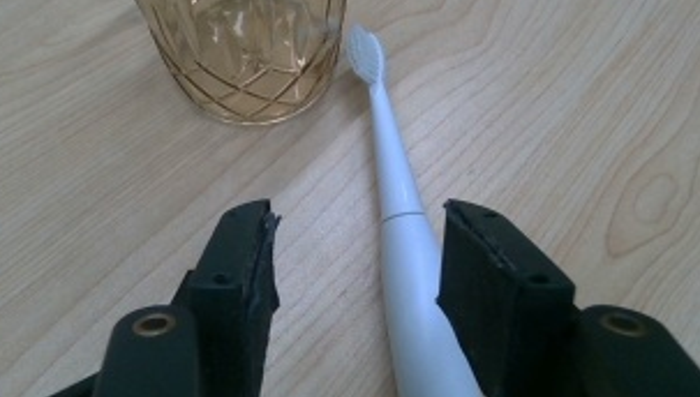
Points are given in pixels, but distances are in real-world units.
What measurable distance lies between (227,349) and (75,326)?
12.4 centimetres

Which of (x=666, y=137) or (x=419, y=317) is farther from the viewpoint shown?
(x=666, y=137)

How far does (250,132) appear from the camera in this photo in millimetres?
201

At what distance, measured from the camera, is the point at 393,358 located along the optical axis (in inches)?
6.48

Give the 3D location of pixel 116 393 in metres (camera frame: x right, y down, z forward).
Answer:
(-0.027, 0.023, 0.056)

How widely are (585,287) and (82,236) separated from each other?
0.187 meters

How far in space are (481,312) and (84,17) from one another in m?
0.215

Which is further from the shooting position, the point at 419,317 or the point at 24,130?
the point at 24,130

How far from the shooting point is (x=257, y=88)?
0.591ft

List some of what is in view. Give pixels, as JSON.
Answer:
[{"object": "amber glass cup", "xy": [234, 24]}]

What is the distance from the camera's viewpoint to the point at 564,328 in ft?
0.248

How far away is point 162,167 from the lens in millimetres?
192

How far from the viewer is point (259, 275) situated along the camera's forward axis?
0.278 feet

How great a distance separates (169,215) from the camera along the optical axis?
0.608 ft

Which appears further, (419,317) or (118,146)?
(118,146)

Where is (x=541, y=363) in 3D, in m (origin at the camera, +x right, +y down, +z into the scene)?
(0.029, 0.025, 0.077)

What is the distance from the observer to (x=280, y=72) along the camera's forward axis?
17.7cm

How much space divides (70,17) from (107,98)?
0.155 ft
